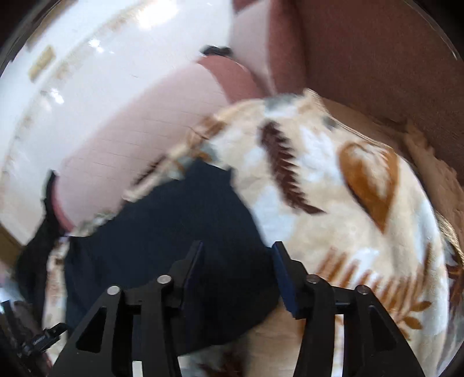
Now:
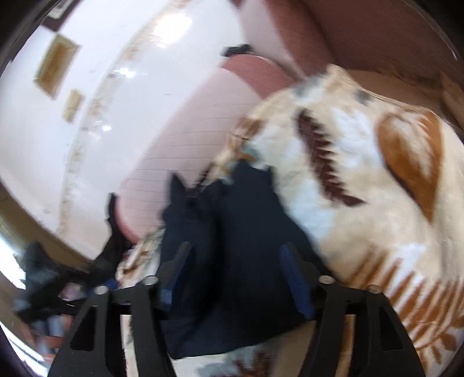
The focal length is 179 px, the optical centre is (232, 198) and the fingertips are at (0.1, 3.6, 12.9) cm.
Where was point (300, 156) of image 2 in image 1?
[261, 163]
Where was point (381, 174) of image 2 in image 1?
[340, 190]
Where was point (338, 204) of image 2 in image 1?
[299, 211]
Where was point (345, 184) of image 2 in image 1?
[305, 194]
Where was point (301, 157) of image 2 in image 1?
[262, 165]
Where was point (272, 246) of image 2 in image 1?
[242, 244]
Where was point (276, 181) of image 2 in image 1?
[236, 182]
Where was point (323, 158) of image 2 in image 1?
[285, 169]
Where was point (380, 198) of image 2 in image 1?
[338, 209]
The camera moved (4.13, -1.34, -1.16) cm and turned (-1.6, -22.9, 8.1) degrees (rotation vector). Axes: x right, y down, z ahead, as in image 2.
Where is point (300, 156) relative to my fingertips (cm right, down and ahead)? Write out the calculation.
Match in image 1: (261, 163)
Lens distortion: too large to triangulate
Estimated depth ≈ 26.6 cm
Right of the camera ≈ 10.7 cm
Down from the camera ≈ -6.7 cm
From the fingertips = (right, down, depth) − fingertips = (10.7, -6.7, 26.6) − (0.1, 3.6, 12.9) = (10.6, -10.3, 13.7) cm
Would closing now pinch that exact spot? no
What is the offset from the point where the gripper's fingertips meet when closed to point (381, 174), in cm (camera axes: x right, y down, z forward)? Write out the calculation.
Match in image 1: (340, 190)
Lens distortion: too large to triangulate
Estimated depth ≈ 14.1 cm
Right of the camera ≈ 16.0 cm
Down from the camera ≈ -2.5 cm
From the fingertips = (right, down, depth) − fingertips = (16.0, -2.5, 14.1) − (0.1, 3.6, 12.9) = (15.9, -6.1, 1.2) cm
Would closing now pinch that exact spot? no
